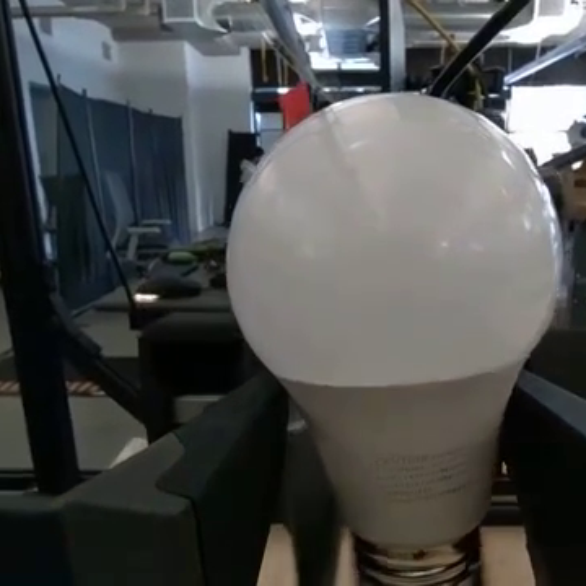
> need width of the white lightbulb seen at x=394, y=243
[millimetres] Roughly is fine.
44 millimetres
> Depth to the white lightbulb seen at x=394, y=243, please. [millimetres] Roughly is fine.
69 millimetres
